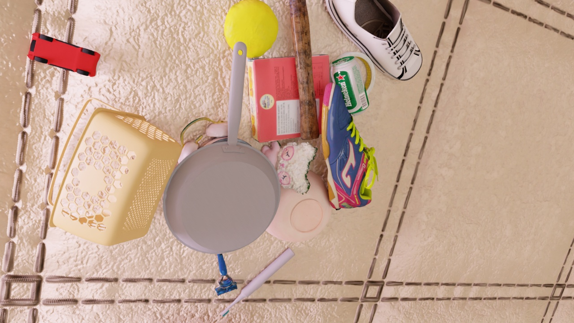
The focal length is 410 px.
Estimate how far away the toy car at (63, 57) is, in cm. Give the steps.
Edges: (30, 45), (97, 65)
Actual span across the view ≈ 10.1 cm
Apparent span = √((97 - 30)² + (65 - 45)²) = 70 px
Depth = focal length · actual span / apparent span = 410 · 10.1 / 70 = 59.2 cm
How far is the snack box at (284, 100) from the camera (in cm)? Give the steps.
Edges: (286, 56), (286, 139)
Actual span across the view ≈ 14.7 cm
Apparent span = 139 - 56 = 83 px
Depth = focal length · actual span / apparent span = 410 · 14.7 / 83 = 72.6 cm
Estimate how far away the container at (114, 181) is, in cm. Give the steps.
Edges: (136, 114), (86, 240)
Actual span across the view ≈ 20.0 cm
Apparent span = √((136 - 86)² + (240 - 114)²) = 136 px
Depth = focal length · actual span / apparent span = 410 · 20.0 / 136 = 60.3 cm
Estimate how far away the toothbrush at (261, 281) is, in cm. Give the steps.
Edges: (221, 315), (292, 250)
Actual span across the view ≈ 19.2 cm
Apparent span = √((292 - 221)² + (315 - 250)²) = 96 px
Depth = focal length · actual span / apparent span = 410 · 19.2 / 96 = 82.0 cm
